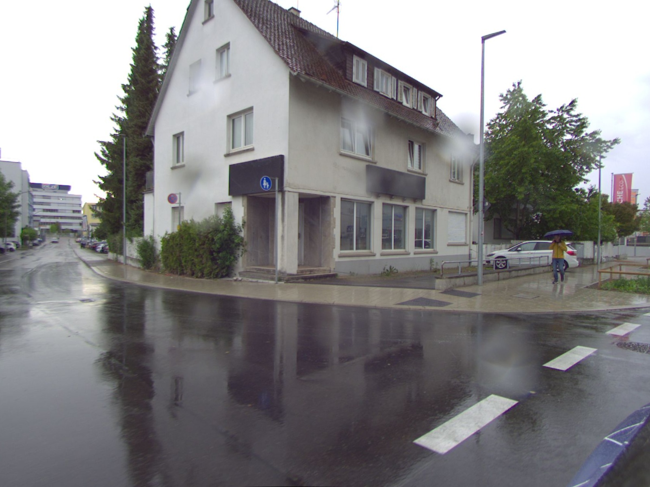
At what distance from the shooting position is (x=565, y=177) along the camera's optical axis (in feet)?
89.4

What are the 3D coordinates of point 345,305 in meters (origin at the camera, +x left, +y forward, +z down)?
(-0.45, 9.35, 1.38)

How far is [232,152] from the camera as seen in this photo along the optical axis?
14629 mm

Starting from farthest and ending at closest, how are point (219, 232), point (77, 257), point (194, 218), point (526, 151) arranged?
1. point (77, 257)
2. point (526, 151)
3. point (194, 218)
4. point (219, 232)

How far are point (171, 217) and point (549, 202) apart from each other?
75.1 ft

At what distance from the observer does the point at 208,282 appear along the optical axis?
14.3 m

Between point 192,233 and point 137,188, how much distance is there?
472 inches

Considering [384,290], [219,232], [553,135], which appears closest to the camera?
[384,290]

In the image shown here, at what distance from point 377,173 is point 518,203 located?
65.5 ft

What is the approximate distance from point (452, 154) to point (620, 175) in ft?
96.4

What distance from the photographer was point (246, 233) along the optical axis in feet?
46.4

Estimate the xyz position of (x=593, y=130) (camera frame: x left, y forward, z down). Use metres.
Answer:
(-16.81, 26.71, -6.84)

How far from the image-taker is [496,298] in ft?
35.6

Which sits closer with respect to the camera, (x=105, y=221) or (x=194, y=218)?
(x=194, y=218)

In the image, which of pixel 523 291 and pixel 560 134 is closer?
pixel 523 291

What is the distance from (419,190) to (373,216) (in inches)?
138

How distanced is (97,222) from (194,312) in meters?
21.6

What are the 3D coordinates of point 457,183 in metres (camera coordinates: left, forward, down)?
(-6.97, 21.92, -3.05)

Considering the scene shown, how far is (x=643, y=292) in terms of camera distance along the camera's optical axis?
537 inches

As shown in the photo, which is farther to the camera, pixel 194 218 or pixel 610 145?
pixel 610 145

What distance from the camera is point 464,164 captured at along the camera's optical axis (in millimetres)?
22662

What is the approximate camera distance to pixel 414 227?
18.6 meters

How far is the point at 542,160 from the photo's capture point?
26472 mm
